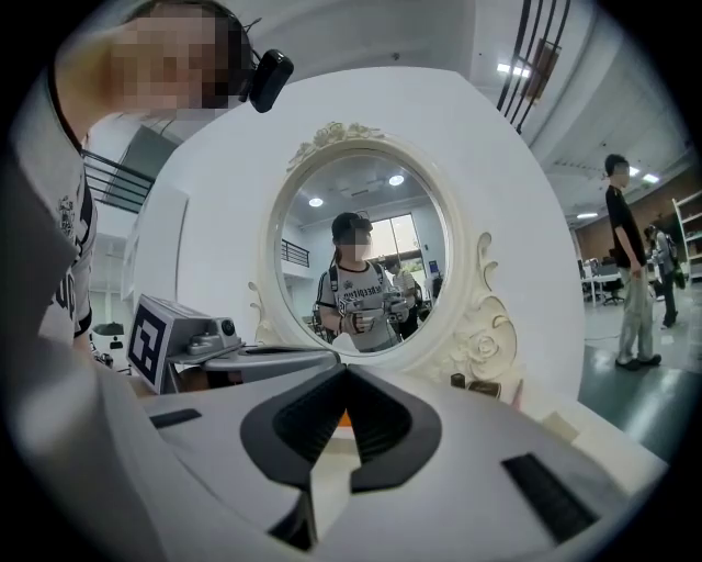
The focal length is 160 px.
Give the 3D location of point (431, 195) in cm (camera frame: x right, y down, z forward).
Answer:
(19.1, -19.9, 35.0)

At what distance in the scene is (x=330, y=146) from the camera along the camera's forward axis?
0.409 meters

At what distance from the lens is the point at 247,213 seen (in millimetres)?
513

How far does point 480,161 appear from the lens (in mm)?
301

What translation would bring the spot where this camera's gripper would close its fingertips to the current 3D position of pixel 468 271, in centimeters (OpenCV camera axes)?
(23.5, -6.8, 17.6)

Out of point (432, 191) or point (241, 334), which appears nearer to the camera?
point (432, 191)

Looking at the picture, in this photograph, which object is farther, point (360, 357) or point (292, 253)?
point (292, 253)

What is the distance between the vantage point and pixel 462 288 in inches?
11.18

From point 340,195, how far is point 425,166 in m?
0.237

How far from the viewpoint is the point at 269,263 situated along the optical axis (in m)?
0.436

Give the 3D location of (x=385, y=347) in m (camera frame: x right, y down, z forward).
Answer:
(0.079, 0.158, 0.364)

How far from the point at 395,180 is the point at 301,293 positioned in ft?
1.302

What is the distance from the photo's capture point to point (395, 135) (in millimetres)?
353

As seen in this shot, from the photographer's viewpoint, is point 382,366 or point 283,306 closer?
point 382,366

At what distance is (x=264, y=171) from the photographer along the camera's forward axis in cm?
51.2

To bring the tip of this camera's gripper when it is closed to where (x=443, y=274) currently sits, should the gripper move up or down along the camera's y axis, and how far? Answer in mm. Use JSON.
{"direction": "up", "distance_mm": 62}

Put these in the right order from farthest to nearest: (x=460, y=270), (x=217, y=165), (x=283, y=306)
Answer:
(x=217, y=165) > (x=283, y=306) > (x=460, y=270)

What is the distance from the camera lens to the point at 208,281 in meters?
0.565

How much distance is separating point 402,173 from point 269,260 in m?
0.432

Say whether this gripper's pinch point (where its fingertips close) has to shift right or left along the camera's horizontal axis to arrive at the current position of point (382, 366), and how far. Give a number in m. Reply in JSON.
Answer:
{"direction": "right", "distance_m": 0.070}

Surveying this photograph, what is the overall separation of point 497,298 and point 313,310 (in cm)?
42.6

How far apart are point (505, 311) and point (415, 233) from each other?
0.844 ft

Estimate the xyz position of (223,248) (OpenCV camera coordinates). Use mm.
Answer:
(-497, -119, 544)

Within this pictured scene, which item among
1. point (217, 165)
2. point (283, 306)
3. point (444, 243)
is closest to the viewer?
point (444, 243)

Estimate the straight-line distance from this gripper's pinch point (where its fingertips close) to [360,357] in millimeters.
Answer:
285

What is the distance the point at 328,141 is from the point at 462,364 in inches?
25.98

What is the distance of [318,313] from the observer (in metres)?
0.427
